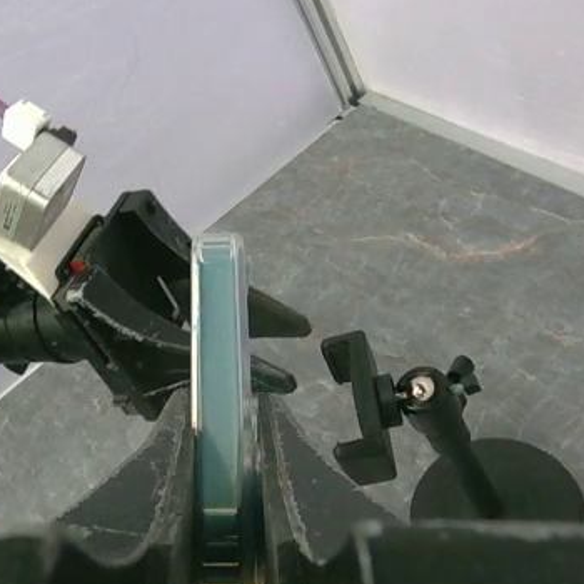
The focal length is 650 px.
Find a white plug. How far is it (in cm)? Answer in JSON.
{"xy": [27, 127], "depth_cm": 30.2}
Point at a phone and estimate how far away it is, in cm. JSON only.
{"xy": [217, 357], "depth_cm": 12.0}
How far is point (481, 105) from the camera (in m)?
0.668
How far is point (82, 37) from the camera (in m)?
0.715
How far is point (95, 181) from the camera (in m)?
0.803
